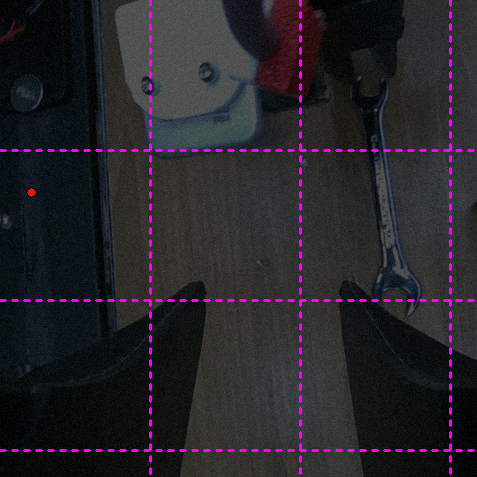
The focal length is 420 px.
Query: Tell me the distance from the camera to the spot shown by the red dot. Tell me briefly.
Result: It's roughly 32.1 centimetres from the lens.
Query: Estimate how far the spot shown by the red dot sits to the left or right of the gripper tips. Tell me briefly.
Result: 19.3 centimetres to the left.
